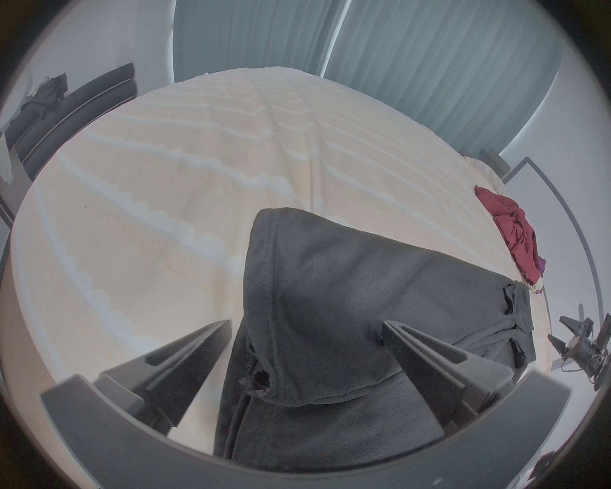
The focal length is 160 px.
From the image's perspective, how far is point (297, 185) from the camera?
5.82 inches

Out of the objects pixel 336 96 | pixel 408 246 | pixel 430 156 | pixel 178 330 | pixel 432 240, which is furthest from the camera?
pixel 336 96

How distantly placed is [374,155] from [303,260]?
244 mm

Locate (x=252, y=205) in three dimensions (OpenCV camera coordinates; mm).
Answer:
(-42, -31, 127)

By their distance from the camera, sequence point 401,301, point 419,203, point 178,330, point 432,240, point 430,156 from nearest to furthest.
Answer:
point 178,330, point 401,301, point 432,240, point 419,203, point 430,156

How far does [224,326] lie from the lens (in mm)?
79

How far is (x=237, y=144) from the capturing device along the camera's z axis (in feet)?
0.535

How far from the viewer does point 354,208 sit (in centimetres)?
15.6

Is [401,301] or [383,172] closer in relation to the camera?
[401,301]

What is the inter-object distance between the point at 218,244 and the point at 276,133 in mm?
165

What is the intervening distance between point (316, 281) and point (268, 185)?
0.308 ft

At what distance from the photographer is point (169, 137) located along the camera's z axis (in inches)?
5.86

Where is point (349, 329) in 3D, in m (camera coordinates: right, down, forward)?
(0.026, 0.049, 0.088)

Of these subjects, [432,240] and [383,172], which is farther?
[383,172]

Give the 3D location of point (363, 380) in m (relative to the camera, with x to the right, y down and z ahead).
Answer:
(0.035, 0.080, 0.077)

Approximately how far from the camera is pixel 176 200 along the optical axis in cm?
11.3

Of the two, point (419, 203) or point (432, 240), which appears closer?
point (432, 240)

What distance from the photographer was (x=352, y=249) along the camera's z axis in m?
0.115

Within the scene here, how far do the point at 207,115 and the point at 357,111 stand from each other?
41.8 cm

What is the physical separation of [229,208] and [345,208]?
0.102 metres

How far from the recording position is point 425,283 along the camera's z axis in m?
0.125

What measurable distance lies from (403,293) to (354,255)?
0.050 m

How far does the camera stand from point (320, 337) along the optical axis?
0.081m
